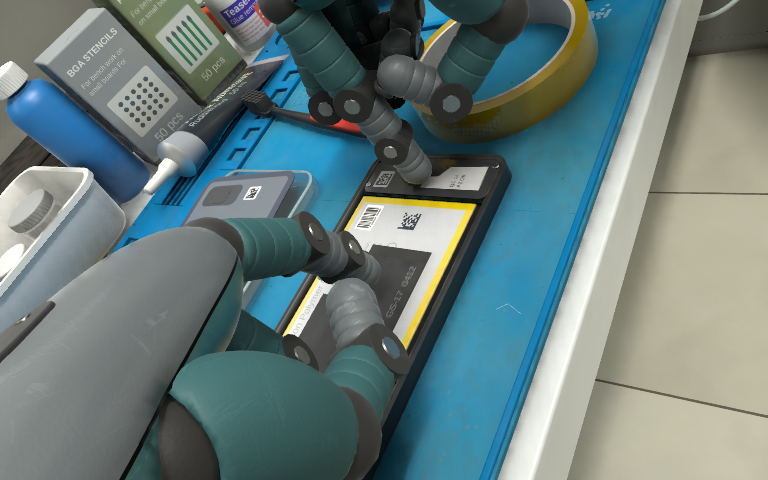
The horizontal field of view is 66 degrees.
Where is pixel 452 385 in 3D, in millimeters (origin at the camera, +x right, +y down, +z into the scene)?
(23, 49, 200)

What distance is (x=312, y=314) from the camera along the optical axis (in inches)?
9.58

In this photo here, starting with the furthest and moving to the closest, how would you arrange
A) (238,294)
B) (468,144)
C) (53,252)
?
(53,252), (468,144), (238,294)

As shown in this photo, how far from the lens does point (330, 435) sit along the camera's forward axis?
11.2 centimetres

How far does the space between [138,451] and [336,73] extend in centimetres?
16.7

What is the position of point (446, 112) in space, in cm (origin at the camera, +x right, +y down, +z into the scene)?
(2.4, -4.9, 22.8)

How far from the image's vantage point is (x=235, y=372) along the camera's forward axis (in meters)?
0.10

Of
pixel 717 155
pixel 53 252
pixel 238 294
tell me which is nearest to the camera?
pixel 238 294

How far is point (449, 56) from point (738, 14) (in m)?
1.20

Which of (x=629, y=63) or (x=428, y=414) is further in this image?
(x=629, y=63)

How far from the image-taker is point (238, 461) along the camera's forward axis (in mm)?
93

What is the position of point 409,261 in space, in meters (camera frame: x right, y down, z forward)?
(0.010, 0.009, 0.233)

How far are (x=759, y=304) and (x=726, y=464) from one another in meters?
0.25

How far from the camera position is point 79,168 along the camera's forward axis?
1.281 ft

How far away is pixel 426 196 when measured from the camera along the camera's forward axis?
0.25 m

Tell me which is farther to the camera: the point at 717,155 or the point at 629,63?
the point at 717,155

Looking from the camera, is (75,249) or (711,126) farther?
(711,126)

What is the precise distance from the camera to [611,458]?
873 mm

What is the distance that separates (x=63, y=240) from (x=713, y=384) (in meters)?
0.87

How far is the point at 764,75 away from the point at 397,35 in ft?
3.93

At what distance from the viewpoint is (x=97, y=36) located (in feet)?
1.25

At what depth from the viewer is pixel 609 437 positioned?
35.10 inches

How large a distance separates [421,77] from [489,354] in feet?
0.34
